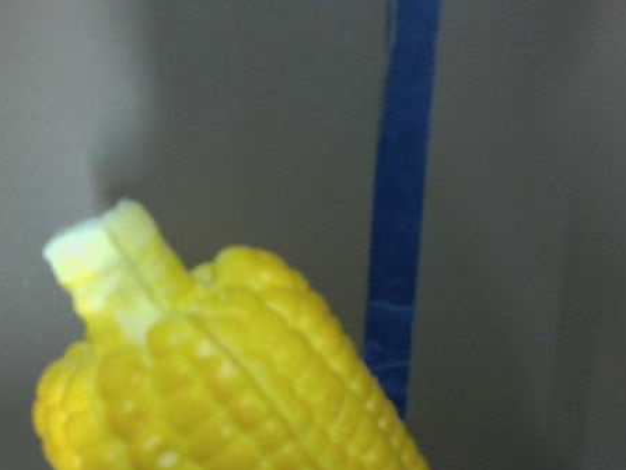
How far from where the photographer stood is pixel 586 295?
0.138 meters

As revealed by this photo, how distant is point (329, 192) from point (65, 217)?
53mm

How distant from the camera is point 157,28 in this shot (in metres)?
0.124

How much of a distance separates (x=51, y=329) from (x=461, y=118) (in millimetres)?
93

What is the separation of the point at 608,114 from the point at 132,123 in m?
0.094

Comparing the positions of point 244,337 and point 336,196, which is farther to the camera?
point 336,196

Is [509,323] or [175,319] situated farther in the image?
[509,323]

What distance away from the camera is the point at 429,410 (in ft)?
0.456

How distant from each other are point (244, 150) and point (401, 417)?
0.215 ft

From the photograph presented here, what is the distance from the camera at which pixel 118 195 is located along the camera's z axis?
12.8cm

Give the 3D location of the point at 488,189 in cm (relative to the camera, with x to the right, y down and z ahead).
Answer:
(3.5, -0.9, 13.3)

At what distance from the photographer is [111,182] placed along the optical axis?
0.128 meters

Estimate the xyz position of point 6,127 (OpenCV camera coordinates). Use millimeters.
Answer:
(-59, -21, 125)

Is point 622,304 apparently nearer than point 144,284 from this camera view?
No

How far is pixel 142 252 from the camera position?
98 millimetres

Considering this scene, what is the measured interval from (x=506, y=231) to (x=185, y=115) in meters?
0.069

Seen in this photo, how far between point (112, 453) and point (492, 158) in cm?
9.0

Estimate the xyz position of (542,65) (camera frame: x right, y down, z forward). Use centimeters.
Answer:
(4.5, -3.3, 13.0)

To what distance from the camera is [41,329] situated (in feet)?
0.430

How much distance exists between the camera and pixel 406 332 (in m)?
0.136

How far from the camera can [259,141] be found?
0.128 metres
